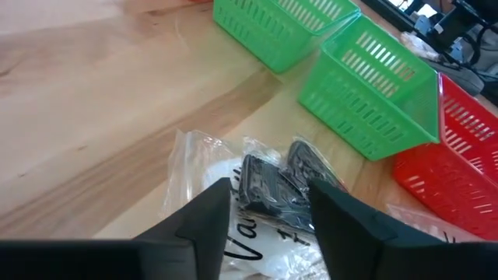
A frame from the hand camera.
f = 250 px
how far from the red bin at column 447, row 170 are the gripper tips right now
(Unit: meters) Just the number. 0.159
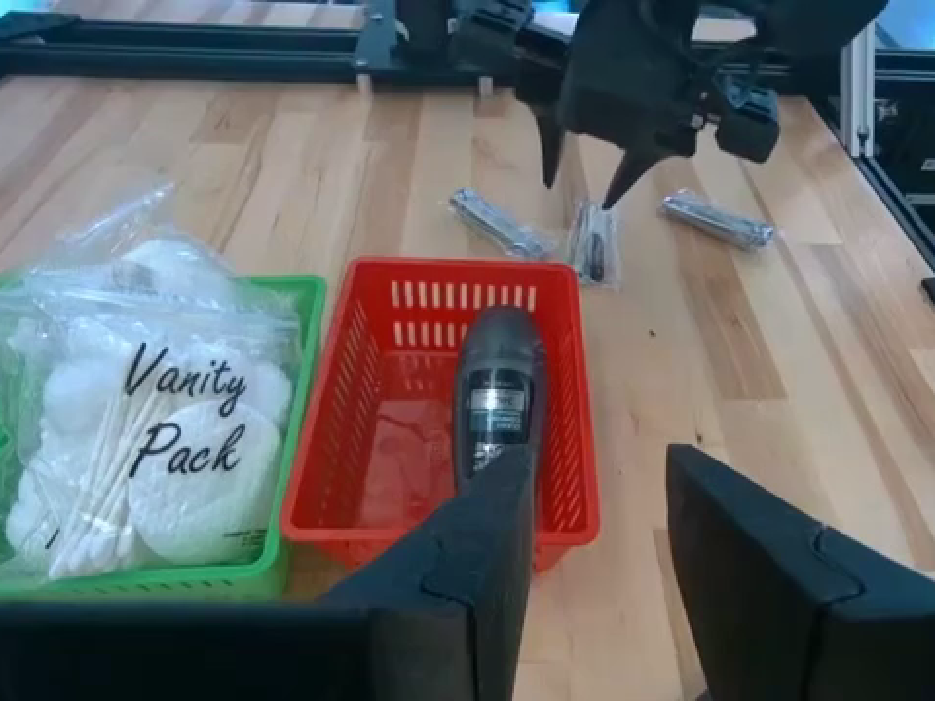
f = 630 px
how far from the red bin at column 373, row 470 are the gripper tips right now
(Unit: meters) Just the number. 0.217
